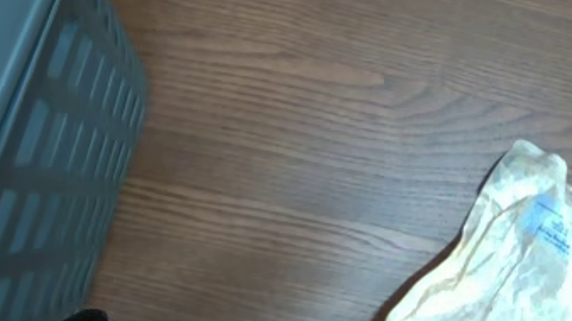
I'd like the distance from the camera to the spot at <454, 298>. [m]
0.40 metres.
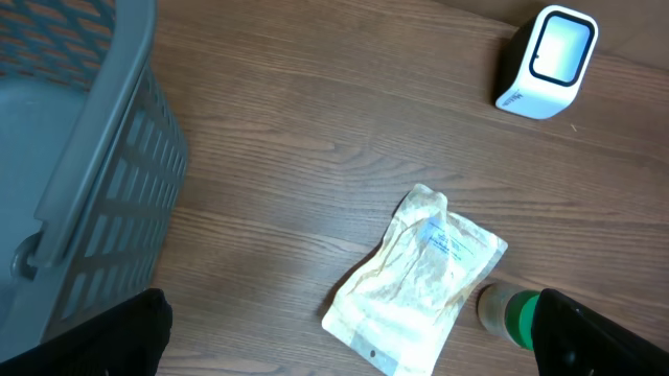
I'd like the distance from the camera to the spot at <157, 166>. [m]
0.30 metres.
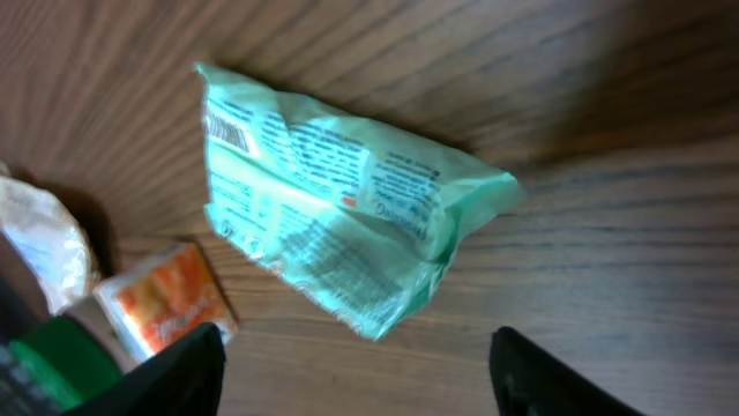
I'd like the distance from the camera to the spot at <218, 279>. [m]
0.24 metres.
